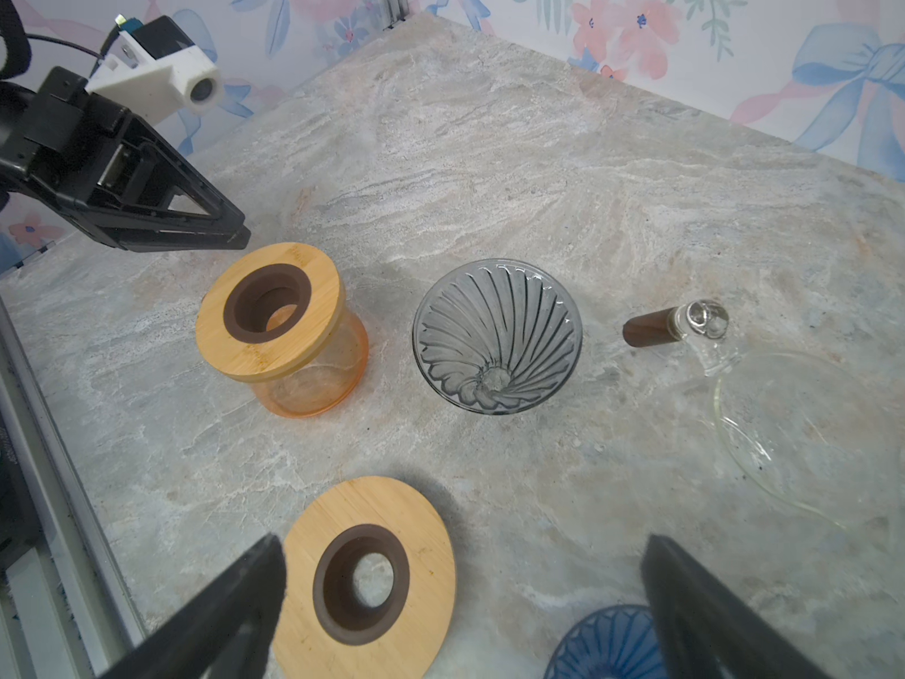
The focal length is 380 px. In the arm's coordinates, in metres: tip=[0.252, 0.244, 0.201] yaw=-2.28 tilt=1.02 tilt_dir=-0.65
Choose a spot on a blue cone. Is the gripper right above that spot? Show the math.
Blue cone: pixel (602, 646)
Spot straight below the gripper: (485, 575)
Error right in the image ≈ 0.060 m
Error up in the image ≈ -0.030 m
Image right, in the arm's axes = (cos(yaw), sin(yaw)) = (cos(-2.28), sin(-2.28)) = (-0.651, -0.759)
Image up, in the arm's axes = (-sin(yaw), cos(yaw)) = (0.759, -0.651)
Move = error right × image right + error up × image up = 0.060 × (-0.651, -0.759) + (-0.030) × (0.759, -0.651) = (-0.062, -0.026) m
Goal = tip + move = (0.252, 0.244) + (-0.062, -0.026) = (0.190, 0.218) m
Length of the move = √((-0.062)² + (-0.026)²) = 0.067 m
Lined up (within 0.02 m)? 0.067 ≥ 0.02, so no
